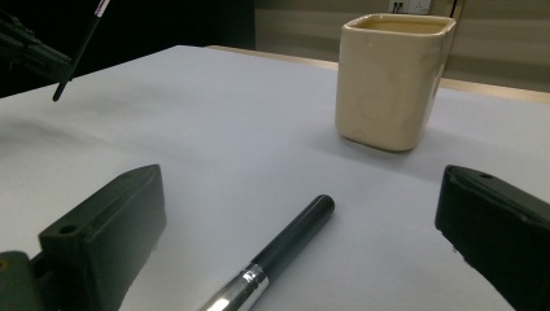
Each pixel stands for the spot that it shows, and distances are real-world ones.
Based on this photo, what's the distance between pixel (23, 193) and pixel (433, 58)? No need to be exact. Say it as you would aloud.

Three hundred sixty-five millimetres

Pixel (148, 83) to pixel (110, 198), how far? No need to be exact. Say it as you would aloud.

Four hundred fifty-three millimetres

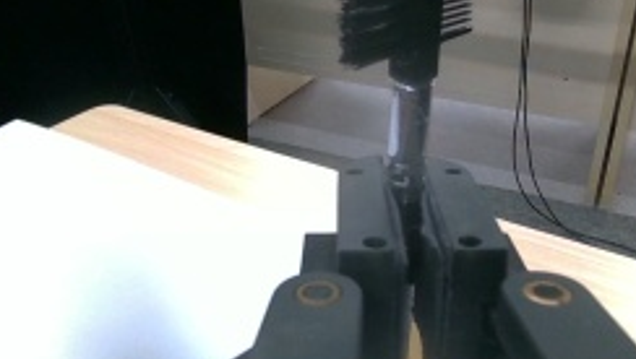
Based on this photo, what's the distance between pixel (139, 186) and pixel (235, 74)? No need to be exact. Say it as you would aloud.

Nine hundred sixty-two millimetres

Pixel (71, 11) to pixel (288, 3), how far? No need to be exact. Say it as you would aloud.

Five hundred ninety-two millimetres

